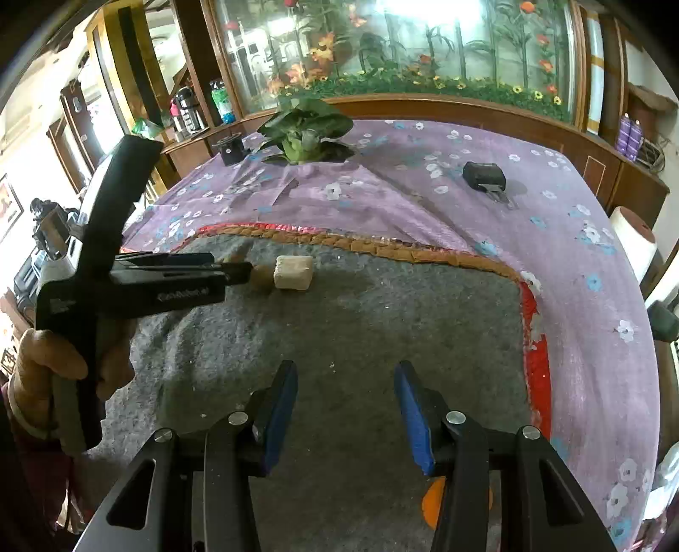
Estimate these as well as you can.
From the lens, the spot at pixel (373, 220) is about 25.5cm away.
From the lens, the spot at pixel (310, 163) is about 35.5cm away.
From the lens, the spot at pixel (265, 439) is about 6.8cm away.
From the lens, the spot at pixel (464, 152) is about 35.8cm away.
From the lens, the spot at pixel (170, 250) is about 31.2cm away.
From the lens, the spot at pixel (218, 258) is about 25.6cm away.
